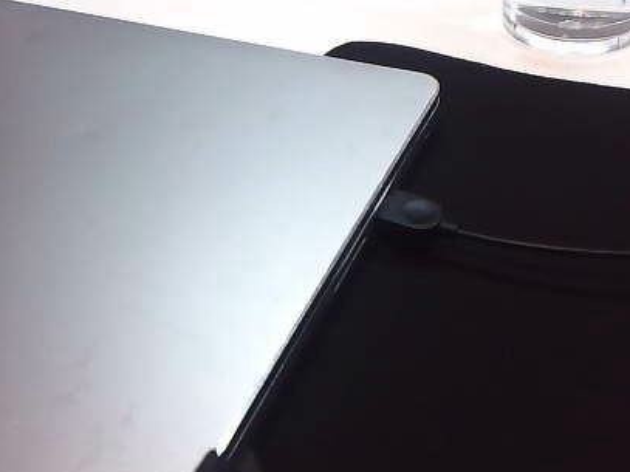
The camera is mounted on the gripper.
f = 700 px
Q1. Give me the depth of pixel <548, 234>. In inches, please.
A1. 9.1 inches.

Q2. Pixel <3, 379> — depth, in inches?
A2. 7.4 inches.

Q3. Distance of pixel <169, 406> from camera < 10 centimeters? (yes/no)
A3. No.

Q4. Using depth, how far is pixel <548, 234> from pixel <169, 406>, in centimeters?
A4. 13.2 centimeters.

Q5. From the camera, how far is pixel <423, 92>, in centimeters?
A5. 26.1 centimeters.

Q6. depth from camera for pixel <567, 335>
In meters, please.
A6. 0.204 meters.

